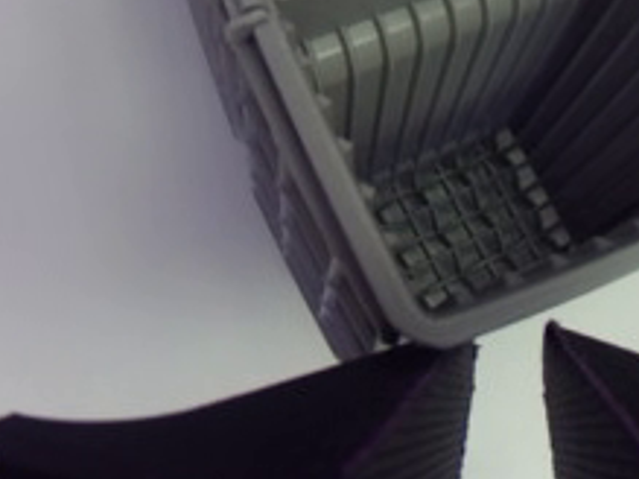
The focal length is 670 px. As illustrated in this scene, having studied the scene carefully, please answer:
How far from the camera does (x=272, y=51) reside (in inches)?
4.22

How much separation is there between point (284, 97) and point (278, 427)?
0.190 ft

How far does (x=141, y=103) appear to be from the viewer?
216mm

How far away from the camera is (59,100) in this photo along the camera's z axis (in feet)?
0.713

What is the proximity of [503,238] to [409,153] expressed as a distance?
4.1 centimetres

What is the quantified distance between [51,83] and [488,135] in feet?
0.506

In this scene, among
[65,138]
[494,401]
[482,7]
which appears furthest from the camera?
[65,138]

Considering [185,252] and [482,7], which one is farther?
[185,252]

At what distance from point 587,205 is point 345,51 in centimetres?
9.3

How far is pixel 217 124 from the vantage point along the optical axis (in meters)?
0.213

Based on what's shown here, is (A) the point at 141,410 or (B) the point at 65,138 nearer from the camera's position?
(A) the point at 141,410

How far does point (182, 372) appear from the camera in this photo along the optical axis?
19.5cm

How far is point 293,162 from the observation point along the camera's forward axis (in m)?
0.107

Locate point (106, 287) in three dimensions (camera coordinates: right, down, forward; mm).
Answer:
(-68, 16, 202)

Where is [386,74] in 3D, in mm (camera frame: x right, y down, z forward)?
(15, -39, 153)

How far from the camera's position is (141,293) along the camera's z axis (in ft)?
0.660

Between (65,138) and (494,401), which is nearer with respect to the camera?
(494,401)

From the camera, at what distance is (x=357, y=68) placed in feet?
0.483

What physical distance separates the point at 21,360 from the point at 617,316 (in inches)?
7.52

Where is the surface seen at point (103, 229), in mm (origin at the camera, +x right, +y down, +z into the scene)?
(-70, -2, 206)

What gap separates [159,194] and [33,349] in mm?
65

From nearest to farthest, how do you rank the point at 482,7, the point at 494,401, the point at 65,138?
the point at 482,7, the point at 494,401, the point at 65,138

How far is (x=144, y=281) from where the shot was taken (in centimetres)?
20.2
